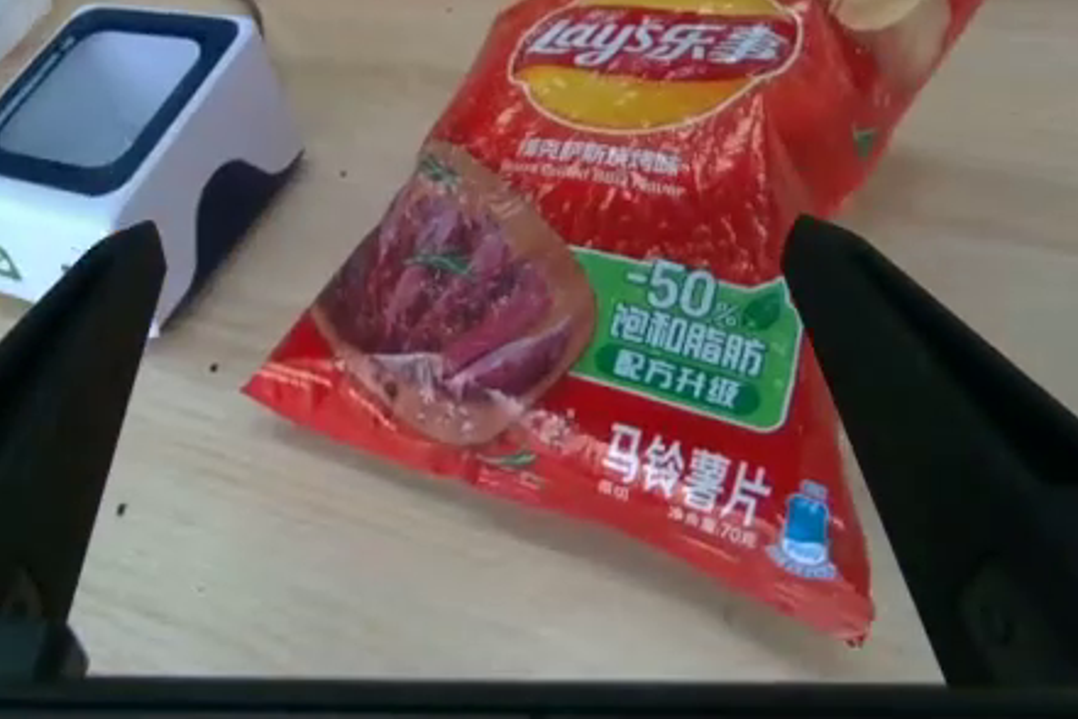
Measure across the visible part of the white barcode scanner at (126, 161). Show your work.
Physical size ~ 14.1 cm
Opposite edges: (6, 292), (253, 24)
Size in pixels = sqrt((253 - 6)**2 + (292 - 24)**2) = 364 px
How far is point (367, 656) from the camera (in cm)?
21.1
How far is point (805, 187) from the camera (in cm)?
22.8
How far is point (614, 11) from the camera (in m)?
0.262
